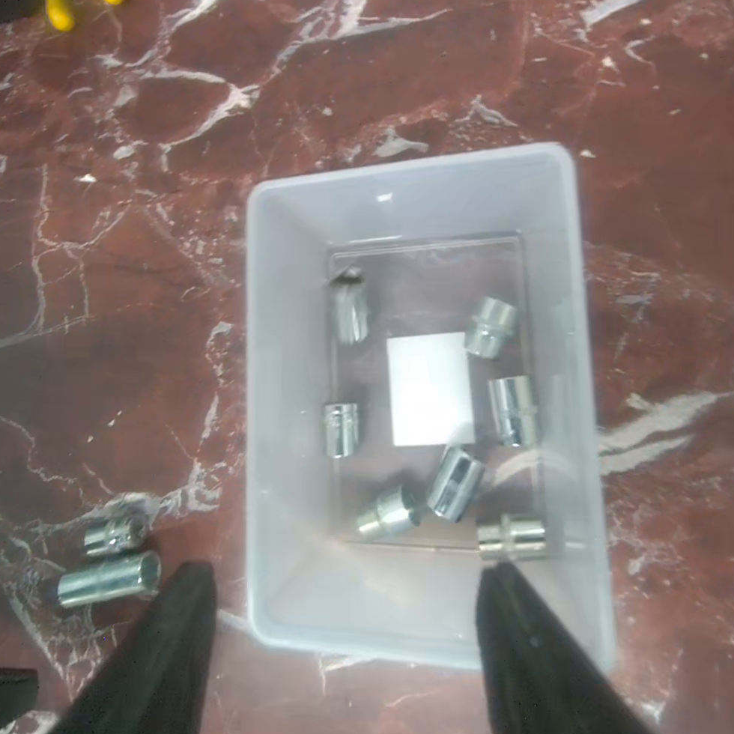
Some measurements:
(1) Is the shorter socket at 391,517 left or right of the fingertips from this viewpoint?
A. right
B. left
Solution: A
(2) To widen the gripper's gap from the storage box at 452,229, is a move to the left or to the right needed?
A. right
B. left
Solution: B
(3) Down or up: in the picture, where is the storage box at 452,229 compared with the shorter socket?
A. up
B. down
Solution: A
